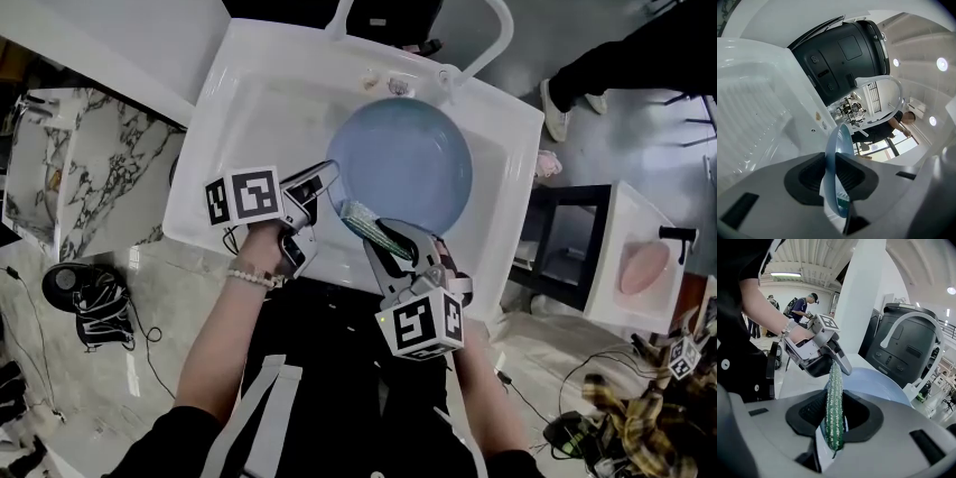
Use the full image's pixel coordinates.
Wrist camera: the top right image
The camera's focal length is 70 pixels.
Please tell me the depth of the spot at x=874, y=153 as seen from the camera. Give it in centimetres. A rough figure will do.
It's roughly 449 cm from the lens.
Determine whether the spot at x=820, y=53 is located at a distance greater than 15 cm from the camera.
yes
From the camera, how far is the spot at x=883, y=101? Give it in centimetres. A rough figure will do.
It's roughly 584 cm from the lens.
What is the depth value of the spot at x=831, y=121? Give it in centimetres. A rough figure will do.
Its depth is about 38 cm.
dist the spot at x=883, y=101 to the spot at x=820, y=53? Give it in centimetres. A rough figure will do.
Close to 714 cm.
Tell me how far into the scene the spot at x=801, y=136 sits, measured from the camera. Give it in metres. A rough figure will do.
Approximately 0.28 m.
